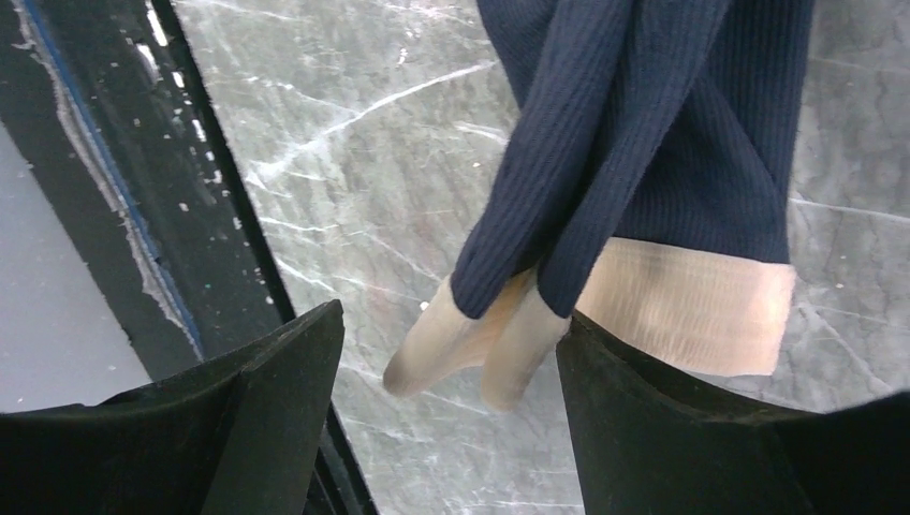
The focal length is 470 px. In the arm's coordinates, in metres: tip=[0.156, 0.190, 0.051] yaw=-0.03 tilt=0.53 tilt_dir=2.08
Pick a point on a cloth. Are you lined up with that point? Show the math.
Cloth: pixel (630, 231)
Where the gripper would land: (445, 313)
Offset right in the image ≈ 0.053 m
Offset up in the image ≈ 0.025 m
Image right, in the arm's axes = (cos(yaw), sin(yaw)) = (cos(-0.03), sin(-0.03)) = (1.000, -0.030)
Image up, in the arm's axes = (-sin(yaw), cos(yaw)) = (0.030, 1.000)
Move = offset right * image right + offset up * image up = 0.053 * (1.000, -0.030) + 0.025 * (0.030, 1.000) = (0.054, 0.023) m
Target = tip + move = (0.156, 0.190) + (0.054, 0.023) = (0.210, 0.213) m
Length of the move = sqrt(0.054^2 + 0.023^2) = 0.059 m
Lined up (within 0.02 m)? 0.059 >= 0.02, so no
